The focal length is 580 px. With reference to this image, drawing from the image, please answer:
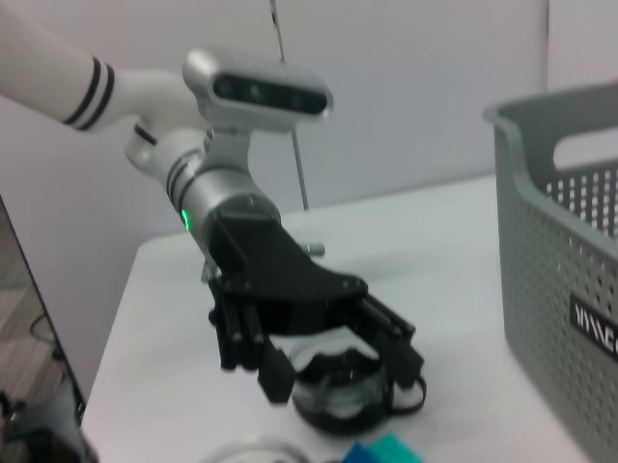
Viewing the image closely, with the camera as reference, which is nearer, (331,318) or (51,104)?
(331,318)

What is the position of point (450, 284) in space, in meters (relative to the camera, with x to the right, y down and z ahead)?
(0.134, 0.049, 0.581)

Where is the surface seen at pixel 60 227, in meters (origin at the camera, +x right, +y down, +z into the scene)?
(-0.344, -0.010, 0.798)

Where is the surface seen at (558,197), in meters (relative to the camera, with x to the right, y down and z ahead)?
(0.195, -0.030, 0.472)

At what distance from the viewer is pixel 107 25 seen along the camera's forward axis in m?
0.696

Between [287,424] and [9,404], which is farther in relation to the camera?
[9,404]

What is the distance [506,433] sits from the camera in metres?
0.389

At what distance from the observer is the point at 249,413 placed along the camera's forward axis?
1.477ft

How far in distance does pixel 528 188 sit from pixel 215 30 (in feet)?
1.579

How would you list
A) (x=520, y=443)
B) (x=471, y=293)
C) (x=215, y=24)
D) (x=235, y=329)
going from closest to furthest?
(x=235, y=329) < (x=520, y=443) < (x=471, y=293) < (x=215, y=24)

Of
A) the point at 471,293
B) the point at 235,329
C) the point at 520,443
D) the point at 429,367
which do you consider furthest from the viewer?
the point at 471,293

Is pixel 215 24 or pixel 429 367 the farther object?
pixel 215 24

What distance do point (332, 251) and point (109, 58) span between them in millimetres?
356

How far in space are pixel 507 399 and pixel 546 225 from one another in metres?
0.142

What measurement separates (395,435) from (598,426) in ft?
0.422

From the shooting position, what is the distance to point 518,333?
0.443 metres

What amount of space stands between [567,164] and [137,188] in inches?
22.77

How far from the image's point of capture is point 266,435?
42.5 centimetres

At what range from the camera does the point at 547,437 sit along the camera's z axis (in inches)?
14.96

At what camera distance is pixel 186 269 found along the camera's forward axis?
71.4 cm

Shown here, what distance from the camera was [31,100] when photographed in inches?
16.53

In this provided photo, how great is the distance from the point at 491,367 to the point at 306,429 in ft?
0.494

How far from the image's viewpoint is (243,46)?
0.725 meters
